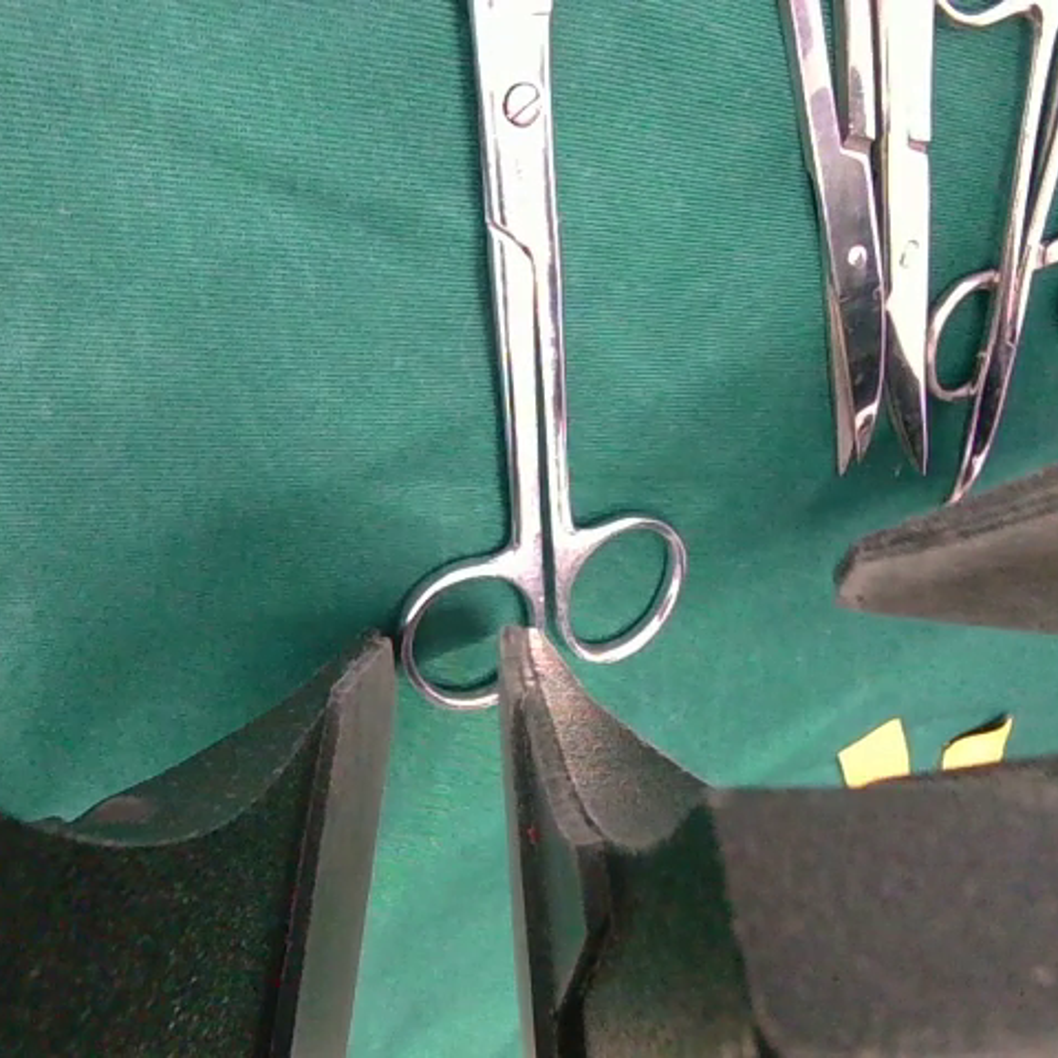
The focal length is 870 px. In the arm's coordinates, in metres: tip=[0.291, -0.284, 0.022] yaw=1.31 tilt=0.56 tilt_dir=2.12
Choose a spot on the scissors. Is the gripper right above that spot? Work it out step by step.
Scissors: at (545, 549)
Going straight down, the gripper lands at: (436, 636)
Error right in the picture ≈ 0.020 m
Error up in the picture ≈ 0.014 m
Picture right, in the arm's axes = (cos(yaw), sin(yaw)) = (cos(1.31), sin(1.31)) = (0.258, 0.966)
Picture up, in the arm's axes = (-sin(yaw), cos(yaw)) = (-0.966, 0.258)
Move = error right * picture right + error up * picture up = 0.020 * (0.258, 0.966) + 0.014 * (-0.966, 0.258) = (-0.008, 0.023) m
Target = tip + move = (0.291, -0.284) + (-0.008, 0.023) = (0.283, -0.261) m
Distance to move = sqrt((-0.008)^2 + 0.023^2) = 0.024 m
Lined up (within 0.02 m)? 0.024 >= 0.02, so no
